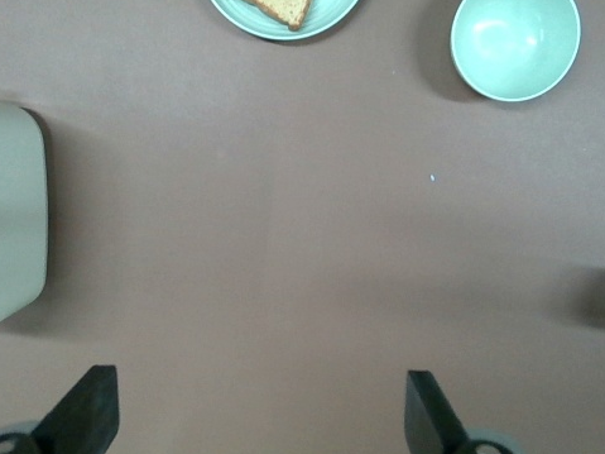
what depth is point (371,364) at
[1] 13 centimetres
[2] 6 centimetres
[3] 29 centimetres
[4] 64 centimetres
4
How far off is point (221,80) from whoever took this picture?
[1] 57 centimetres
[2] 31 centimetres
1
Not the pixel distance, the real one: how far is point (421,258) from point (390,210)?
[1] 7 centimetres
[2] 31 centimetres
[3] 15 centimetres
1
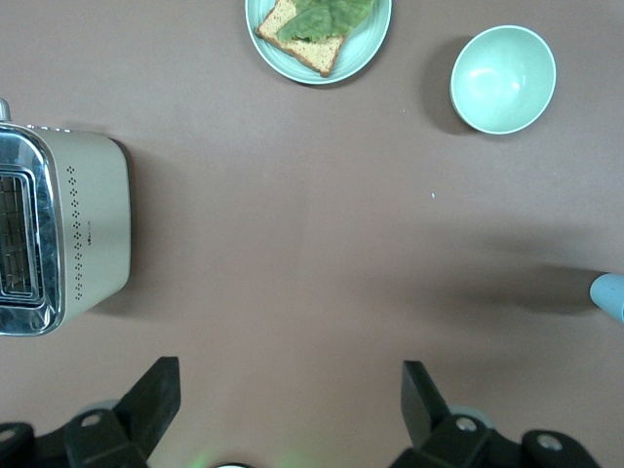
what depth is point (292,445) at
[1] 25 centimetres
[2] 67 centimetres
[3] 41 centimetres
2
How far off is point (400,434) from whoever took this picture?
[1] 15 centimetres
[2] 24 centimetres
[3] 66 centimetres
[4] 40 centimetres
3
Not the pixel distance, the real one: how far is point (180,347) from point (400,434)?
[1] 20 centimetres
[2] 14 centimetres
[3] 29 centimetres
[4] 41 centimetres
4
